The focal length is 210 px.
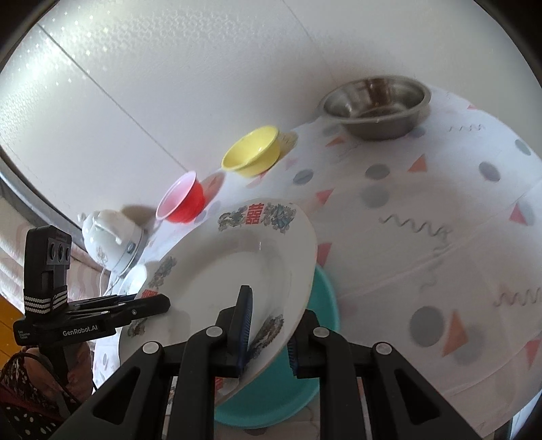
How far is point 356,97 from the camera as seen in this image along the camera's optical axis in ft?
0.878

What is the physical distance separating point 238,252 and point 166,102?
367mm

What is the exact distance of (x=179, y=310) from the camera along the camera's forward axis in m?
0.174

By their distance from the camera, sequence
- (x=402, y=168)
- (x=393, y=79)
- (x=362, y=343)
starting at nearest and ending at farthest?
(x=362, y=343), (x=402, y=168), (x=393, y=79)

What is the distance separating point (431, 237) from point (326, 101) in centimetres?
25.4

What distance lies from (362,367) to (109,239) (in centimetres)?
51.6

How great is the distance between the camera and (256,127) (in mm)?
396

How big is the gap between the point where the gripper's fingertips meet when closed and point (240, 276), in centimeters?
3.3

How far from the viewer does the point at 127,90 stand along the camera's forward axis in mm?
274

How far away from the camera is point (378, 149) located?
0.735 feet

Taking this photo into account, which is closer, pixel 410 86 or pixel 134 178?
pixel 410 86

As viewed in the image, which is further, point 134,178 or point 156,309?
point 134,178

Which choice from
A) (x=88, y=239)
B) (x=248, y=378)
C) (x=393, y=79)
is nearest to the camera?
(x=248, y=378)

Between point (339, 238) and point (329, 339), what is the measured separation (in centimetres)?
13.4

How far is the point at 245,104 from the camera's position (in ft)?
1.166

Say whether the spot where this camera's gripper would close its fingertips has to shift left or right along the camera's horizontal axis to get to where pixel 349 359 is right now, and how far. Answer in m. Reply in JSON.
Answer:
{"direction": "right", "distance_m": 0.027}

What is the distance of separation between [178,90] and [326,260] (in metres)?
0.402

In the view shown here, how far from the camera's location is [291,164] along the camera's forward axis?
30.4 cm

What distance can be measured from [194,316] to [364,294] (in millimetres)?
142

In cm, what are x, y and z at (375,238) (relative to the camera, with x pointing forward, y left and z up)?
(17.1, -9.8, -0.4)

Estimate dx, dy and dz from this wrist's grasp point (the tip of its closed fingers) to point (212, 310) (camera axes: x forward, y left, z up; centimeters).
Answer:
(2.3, 4.4, -2.3)

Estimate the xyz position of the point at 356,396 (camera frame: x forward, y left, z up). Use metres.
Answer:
(0.042, -0.026, -0.047)

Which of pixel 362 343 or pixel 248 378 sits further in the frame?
pixel 362 343

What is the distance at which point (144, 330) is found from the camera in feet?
0.520

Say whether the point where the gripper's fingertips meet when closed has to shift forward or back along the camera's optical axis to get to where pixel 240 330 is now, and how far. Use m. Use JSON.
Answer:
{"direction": "back", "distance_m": 0.050}

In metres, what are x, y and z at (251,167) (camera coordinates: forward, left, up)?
(0.314, 0.025, 0.105)

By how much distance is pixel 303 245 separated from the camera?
113 mm
